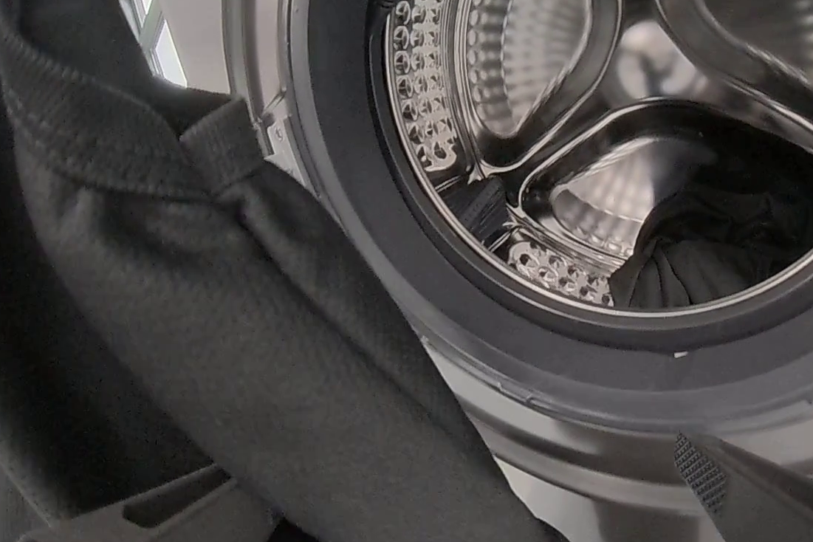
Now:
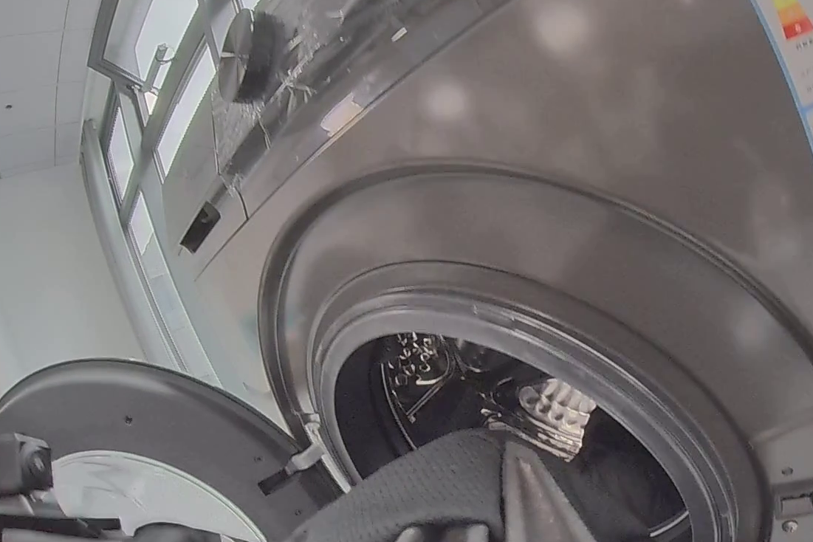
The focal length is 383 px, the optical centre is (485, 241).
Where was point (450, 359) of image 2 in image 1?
[470, 156]
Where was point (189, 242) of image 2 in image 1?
out of view
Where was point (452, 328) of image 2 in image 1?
out of view
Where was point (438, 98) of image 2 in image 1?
out of view
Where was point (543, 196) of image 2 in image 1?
out of view
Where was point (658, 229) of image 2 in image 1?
out of view
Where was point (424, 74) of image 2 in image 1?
out of view
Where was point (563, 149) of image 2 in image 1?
out of view
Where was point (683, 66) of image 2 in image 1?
out of view
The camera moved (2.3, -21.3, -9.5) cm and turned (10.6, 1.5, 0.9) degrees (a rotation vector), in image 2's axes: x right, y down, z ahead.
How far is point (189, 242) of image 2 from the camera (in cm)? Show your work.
In image 1: out of view, so can't triangulate
Depth by eye ≈ 34.1 cm
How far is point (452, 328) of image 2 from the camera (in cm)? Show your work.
In image 1: out of view, so can't triangulate
Depth by eye ≈ 19.5 cm
